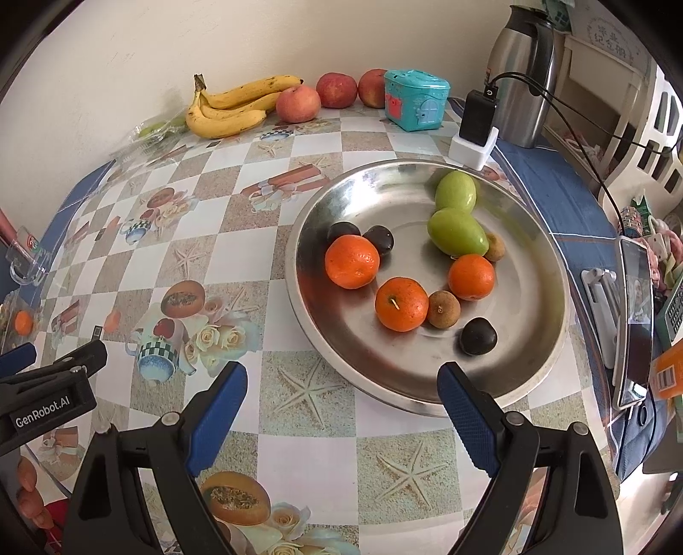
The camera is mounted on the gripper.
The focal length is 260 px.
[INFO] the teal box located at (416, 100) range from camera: 27 cm
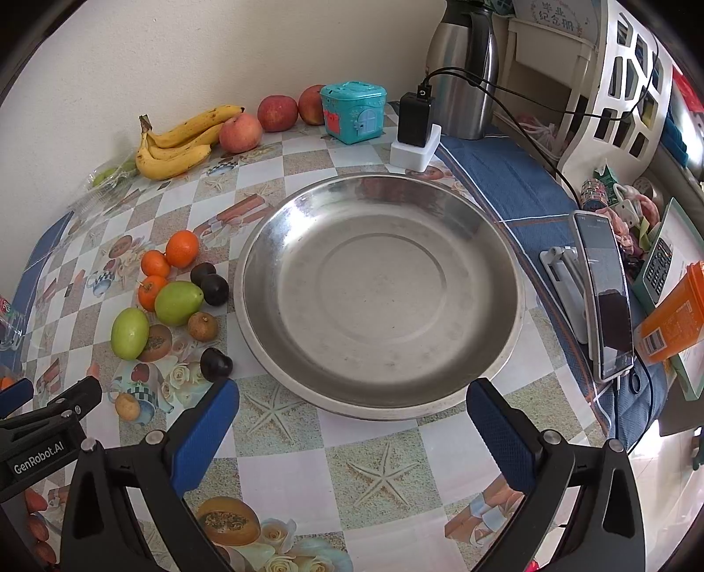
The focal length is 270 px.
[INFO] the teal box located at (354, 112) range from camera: 30 cm
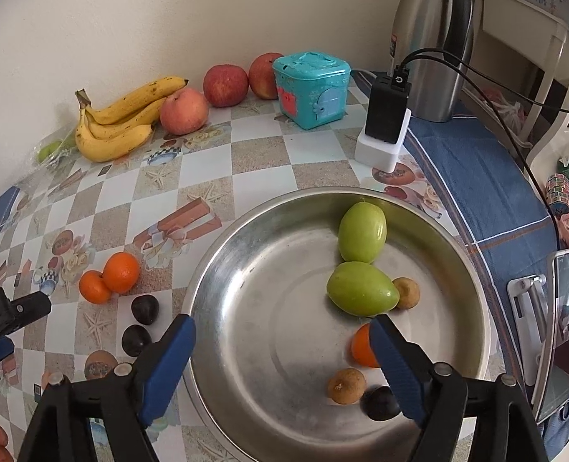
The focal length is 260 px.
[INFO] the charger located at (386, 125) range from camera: 23 cm
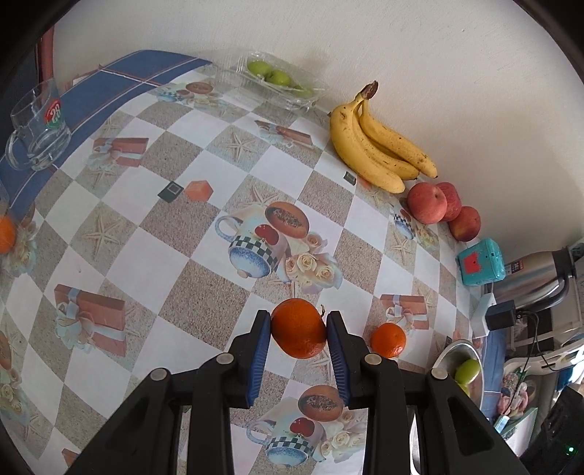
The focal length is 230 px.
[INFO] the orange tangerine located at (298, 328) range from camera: 11 cm
